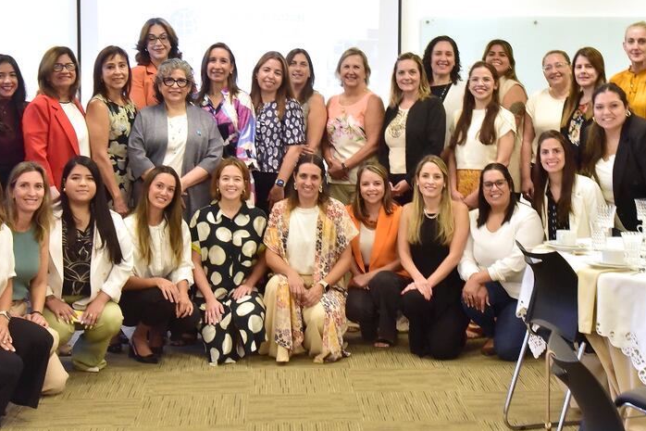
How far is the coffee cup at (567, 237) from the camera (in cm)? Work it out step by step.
Edge pixels: (556, 237), (576, 237)
Actual span ≈ 9.1 cm
Span in pixels = 576 - 556 = 20 px
Focal length ≈ 750 px
Distance from the camera = focal length · actual span / span in pixels = 750 · 9.1 / 20 = 341.2 cm
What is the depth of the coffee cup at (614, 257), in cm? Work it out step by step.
Edge pixels: (601, 256), (625, 256)
Actual span ≈ 8.8 cm
Span in pixels = 625 - 601 = 24 px
Distance from the camera = focal length · actual span / span in pixels = 750 · 8.8 / 24 = 275.0 cm
